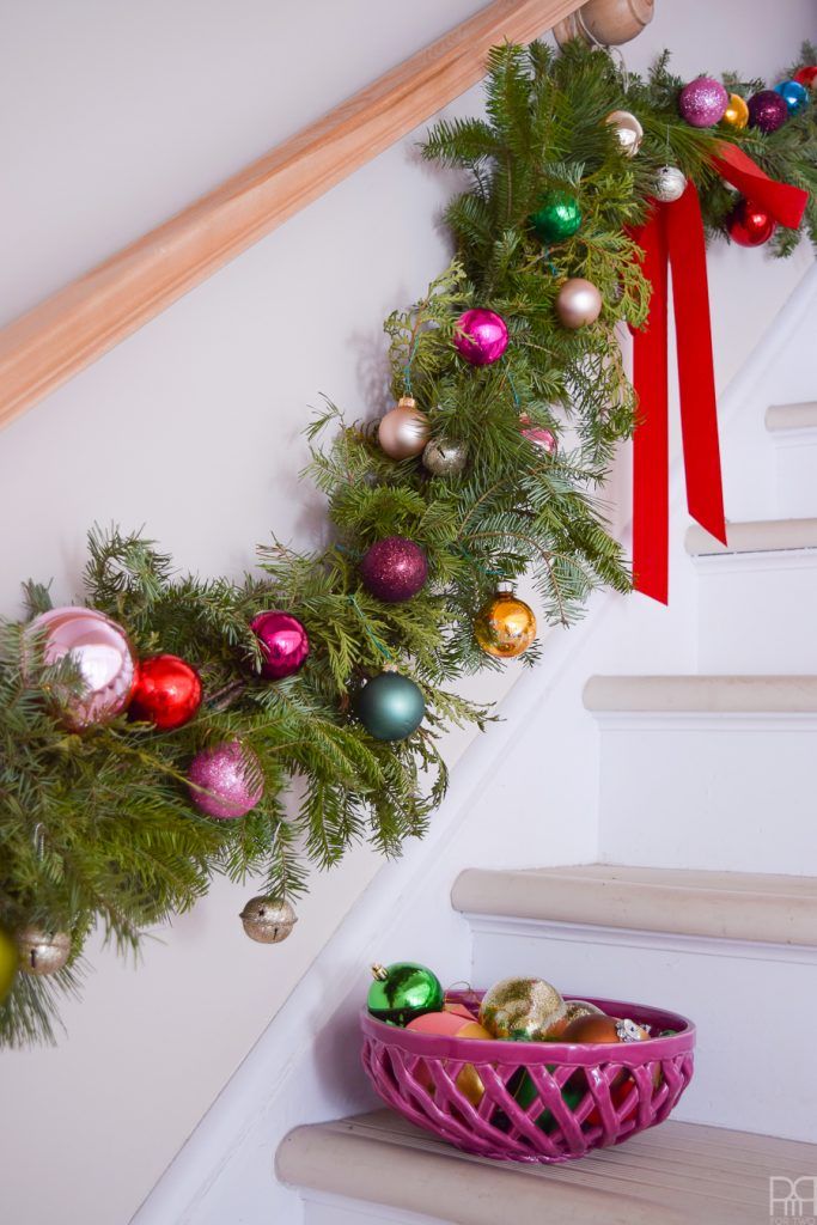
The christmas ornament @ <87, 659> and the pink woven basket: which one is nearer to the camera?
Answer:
The christmas ornament
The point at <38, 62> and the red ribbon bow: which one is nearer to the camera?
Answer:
The point at <38, 62>
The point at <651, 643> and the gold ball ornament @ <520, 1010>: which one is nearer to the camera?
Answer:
The gold ball ornament @ <520, 1010>
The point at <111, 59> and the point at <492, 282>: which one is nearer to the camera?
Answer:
The point at <111, 59>
